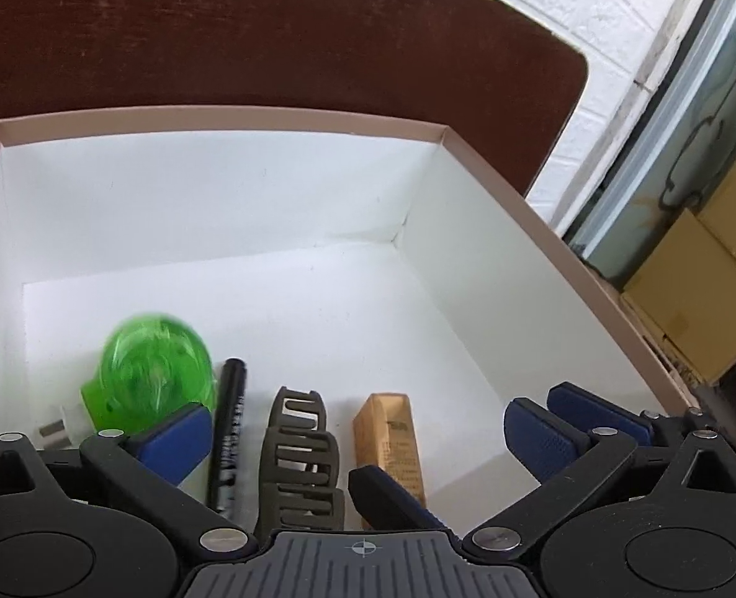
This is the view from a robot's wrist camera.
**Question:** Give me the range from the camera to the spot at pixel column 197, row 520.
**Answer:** 6.5 cm

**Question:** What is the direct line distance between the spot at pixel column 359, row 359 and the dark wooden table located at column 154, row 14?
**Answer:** 24.3 cm

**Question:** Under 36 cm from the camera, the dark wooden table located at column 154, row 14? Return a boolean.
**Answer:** True

